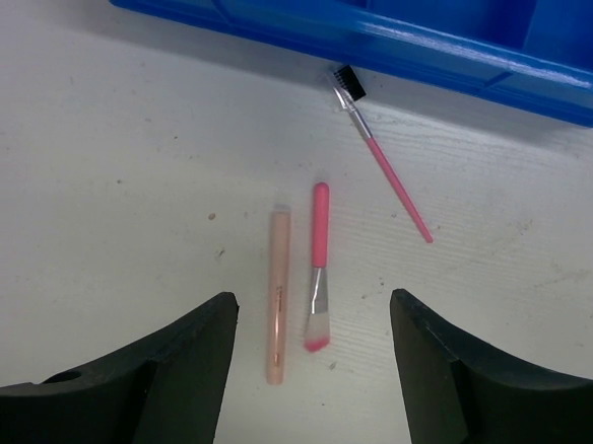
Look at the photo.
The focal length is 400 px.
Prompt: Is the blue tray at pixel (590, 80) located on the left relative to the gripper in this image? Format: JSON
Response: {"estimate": false}

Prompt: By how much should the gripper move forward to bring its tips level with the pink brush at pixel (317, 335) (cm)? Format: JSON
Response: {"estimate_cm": 6.1}

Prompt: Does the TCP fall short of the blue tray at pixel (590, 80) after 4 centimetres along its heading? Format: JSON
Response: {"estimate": true}

